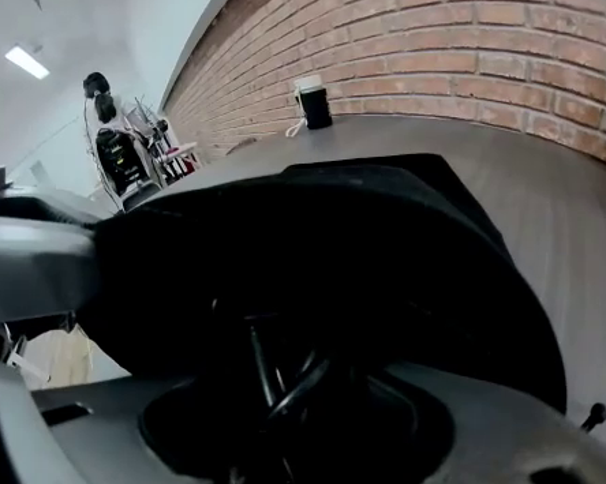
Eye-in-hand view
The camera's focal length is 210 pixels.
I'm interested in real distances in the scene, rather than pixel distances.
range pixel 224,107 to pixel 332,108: 106.0 centimeters
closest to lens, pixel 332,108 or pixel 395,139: Pixel 395,139
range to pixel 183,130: 253.8 centimeters
